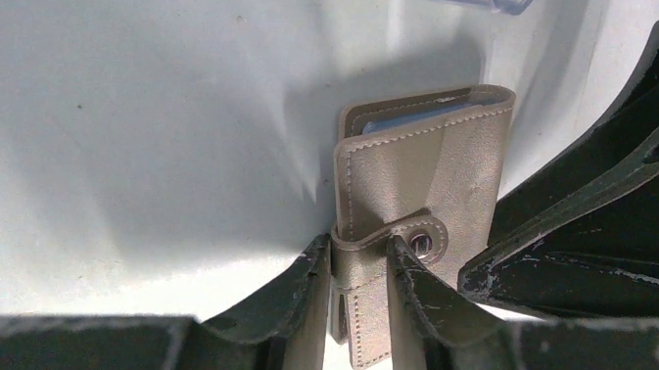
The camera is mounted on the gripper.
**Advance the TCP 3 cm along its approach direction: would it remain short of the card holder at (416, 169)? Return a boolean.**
False

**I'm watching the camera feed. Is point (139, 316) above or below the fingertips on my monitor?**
Below

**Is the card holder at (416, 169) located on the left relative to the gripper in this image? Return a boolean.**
False

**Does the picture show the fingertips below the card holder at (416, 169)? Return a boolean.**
True

